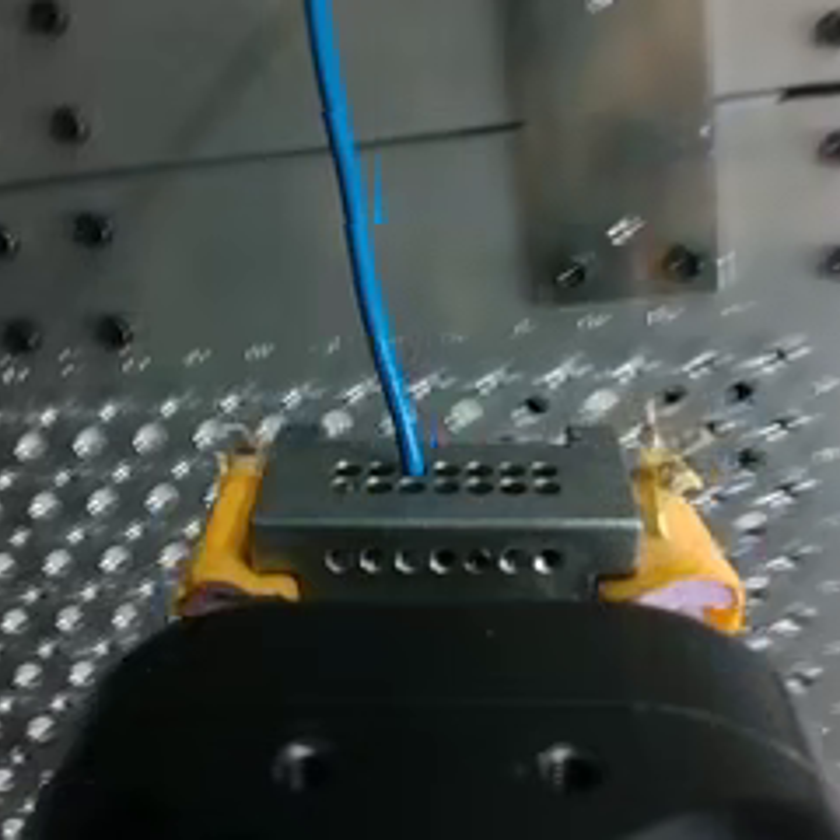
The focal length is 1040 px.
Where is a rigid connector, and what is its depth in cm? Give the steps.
Location: (435, 547)
Opposite edges: (253, 514), (638, 514)
Size in the image = 638 - 253 = 385 px
Real size ≈ 4.3 cm
Distance = focal length * real size / size in the image = 1040 * 4.3 / 385 = 11.6 cm
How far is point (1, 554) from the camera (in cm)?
34.9
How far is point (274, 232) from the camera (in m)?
0.308
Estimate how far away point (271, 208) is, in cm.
30.7
